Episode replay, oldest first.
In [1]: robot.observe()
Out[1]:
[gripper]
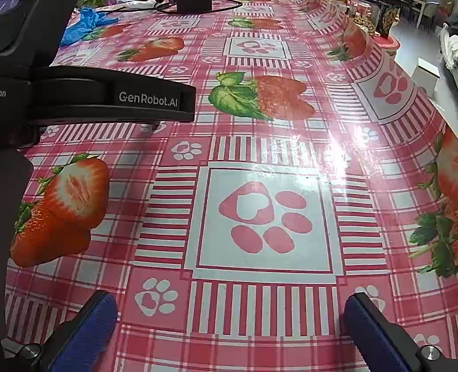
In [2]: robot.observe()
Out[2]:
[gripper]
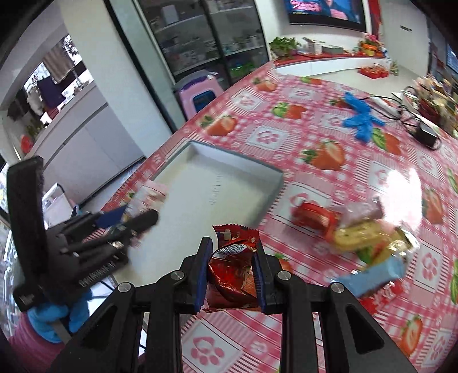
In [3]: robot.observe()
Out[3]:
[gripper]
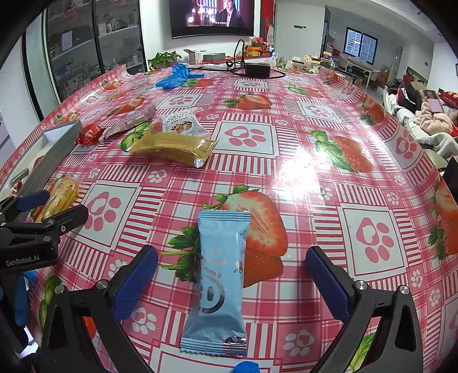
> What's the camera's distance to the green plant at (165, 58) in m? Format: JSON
{"answer_m": 1.422}
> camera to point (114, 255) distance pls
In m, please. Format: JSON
{"answer_m": 0.106}
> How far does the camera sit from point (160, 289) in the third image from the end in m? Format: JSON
{"answer_m": 0.109}
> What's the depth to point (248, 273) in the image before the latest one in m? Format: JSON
{"answer_m": 0.095}
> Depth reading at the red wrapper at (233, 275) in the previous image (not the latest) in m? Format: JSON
{"answer_m": 0.091}
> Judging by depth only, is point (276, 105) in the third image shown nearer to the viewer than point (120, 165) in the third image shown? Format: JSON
{"answer": false}
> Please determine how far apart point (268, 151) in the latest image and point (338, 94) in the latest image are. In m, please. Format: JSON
{"answer_m": 0.326}
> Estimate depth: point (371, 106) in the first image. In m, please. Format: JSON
{"answer_m": 0.196}
